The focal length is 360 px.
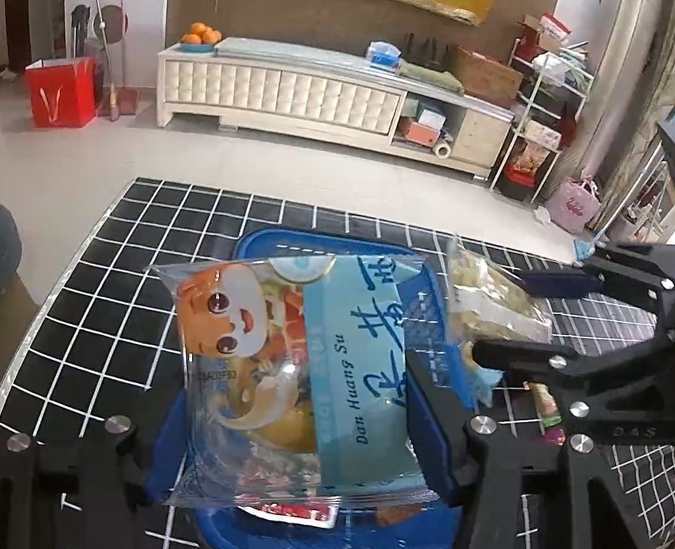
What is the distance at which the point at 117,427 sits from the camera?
2.59 inches

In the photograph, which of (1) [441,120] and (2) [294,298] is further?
(1) [441,120]

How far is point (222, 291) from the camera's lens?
94 millimetres

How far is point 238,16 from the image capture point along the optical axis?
1.39 m

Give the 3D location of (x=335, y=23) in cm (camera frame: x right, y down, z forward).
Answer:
(2.1, -120.2, 143.6)

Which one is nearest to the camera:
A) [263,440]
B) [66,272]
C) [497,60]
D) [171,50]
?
[263,440]

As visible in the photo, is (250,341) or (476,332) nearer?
(250,341)

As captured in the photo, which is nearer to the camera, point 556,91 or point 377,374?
point 377,374

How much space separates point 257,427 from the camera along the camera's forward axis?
89mm

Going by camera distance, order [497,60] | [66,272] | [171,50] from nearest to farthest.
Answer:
[66,272], [171,50], [497,60]

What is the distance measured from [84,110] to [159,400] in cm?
189.7

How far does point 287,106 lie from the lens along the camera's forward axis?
4.730 feet

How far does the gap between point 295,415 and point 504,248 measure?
1.967 feet

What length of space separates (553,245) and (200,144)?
1.70m

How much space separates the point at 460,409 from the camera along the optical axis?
84mm

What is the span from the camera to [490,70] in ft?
4.49

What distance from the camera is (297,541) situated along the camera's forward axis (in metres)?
0.23

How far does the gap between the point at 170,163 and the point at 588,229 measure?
2177 millimetres

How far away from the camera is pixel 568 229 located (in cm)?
165.0

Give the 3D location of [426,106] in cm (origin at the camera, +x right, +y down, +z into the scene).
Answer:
(42.7, -76.0, 149.7)

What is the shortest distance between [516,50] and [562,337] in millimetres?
1721

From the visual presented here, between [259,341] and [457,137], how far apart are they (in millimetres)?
1730

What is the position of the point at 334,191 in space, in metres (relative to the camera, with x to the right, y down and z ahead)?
(-0.009, -0.318, 1.360)
